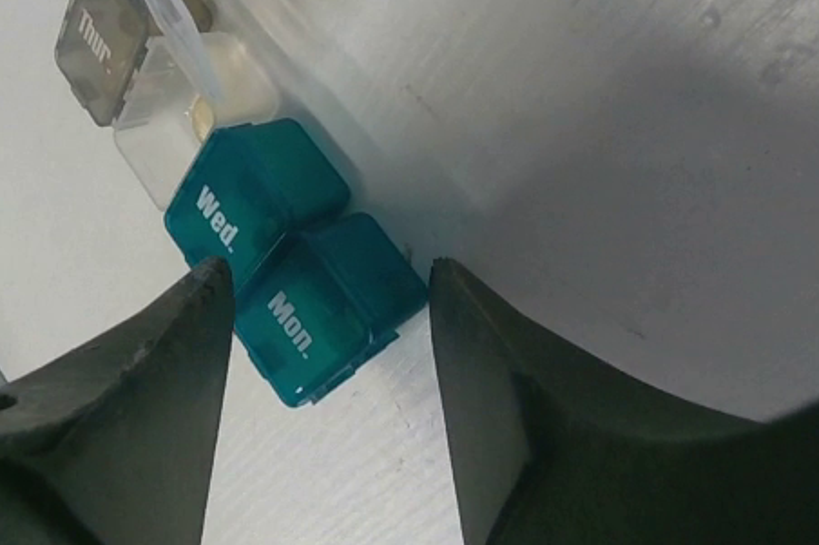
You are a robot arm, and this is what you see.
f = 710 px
Give me the range from the camera to the teal container @ (x=334, y=290). (Unit: meters) Number only.
0.144
